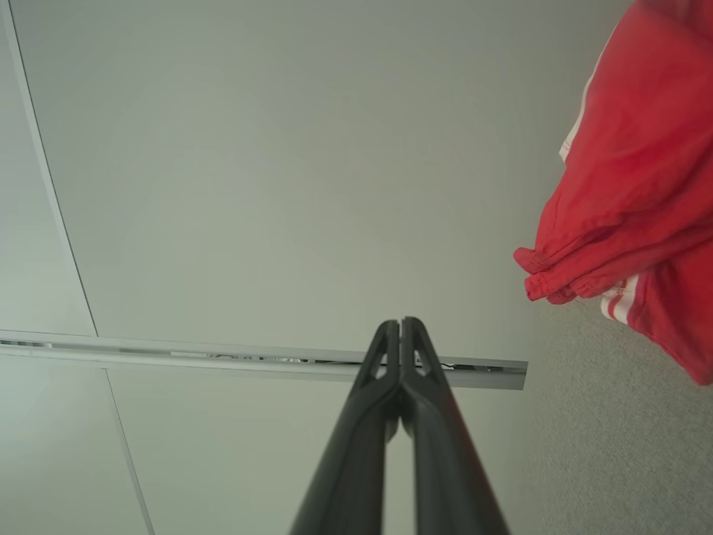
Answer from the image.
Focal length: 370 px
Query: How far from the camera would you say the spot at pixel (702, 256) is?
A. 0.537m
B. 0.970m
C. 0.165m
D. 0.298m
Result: C
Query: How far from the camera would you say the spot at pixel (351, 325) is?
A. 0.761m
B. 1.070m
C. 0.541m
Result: A
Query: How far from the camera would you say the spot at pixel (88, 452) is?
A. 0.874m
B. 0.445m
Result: A
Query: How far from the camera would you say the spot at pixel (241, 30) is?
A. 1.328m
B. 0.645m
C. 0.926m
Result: B
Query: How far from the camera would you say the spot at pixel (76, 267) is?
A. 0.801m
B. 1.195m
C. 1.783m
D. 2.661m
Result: A
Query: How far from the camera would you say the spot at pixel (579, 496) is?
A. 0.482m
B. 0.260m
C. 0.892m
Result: B
